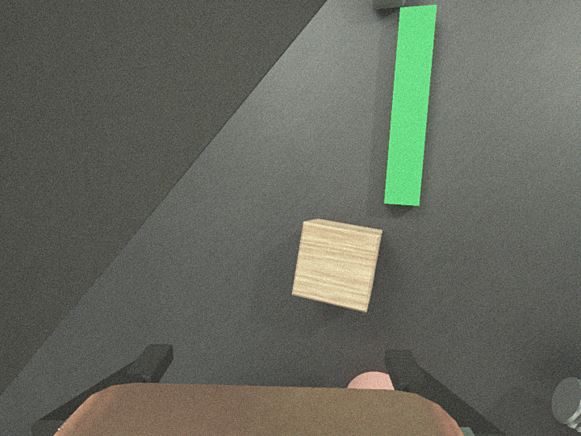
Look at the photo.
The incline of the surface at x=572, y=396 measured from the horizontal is 90°.
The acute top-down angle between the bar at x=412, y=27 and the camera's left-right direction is 86°.
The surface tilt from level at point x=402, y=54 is 0°.
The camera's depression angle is 74°.
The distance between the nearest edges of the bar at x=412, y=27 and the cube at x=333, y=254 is 1.4 cm.
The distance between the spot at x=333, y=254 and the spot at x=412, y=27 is 11.7 cm.
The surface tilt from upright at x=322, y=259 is 90°.
